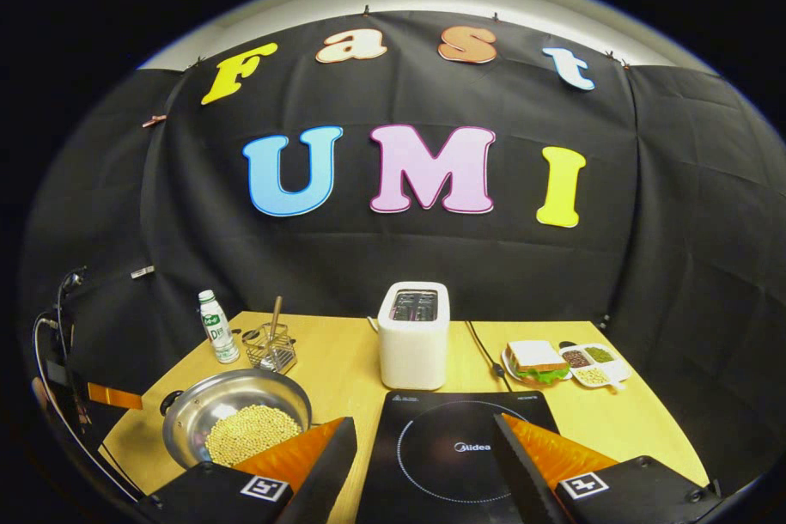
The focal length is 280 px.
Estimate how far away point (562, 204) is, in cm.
77.8
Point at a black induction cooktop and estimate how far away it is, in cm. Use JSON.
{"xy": [439, 489], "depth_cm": 25.8}
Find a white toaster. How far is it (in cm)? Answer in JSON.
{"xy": [411, 319], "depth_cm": 47.3}
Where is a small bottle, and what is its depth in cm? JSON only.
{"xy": [213, 319], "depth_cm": 48.1}
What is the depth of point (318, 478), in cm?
7.9
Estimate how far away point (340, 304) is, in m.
0.911
